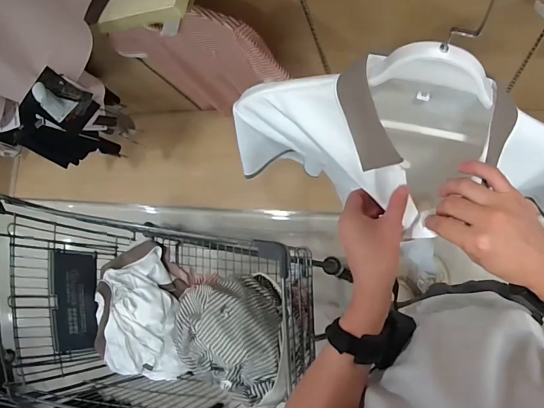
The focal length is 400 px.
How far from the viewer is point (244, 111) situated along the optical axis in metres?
0.485

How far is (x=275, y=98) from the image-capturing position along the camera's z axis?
0.437 meters

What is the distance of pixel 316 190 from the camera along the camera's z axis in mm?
1491

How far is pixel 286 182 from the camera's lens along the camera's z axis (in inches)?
56.33

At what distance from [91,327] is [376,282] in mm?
905

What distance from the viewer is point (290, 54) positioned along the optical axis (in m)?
1.160

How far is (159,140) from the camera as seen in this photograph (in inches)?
63.18

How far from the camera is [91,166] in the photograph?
5.812 feet

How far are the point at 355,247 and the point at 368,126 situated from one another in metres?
0.126

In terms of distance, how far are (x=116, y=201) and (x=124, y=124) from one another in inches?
29.43

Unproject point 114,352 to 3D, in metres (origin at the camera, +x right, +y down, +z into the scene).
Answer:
(-0.452, 0.390, 0.976)

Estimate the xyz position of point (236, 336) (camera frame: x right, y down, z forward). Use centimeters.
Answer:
(-8.3, 26.1, 77.6)

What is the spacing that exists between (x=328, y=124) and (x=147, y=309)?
75.5 centimetres

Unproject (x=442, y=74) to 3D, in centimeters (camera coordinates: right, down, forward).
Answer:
(14.7, -11.6, 32.0)

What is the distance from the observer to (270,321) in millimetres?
784

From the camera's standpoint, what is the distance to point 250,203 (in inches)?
61.53

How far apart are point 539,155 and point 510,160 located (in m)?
0.036

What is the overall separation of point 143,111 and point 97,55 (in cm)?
49.4
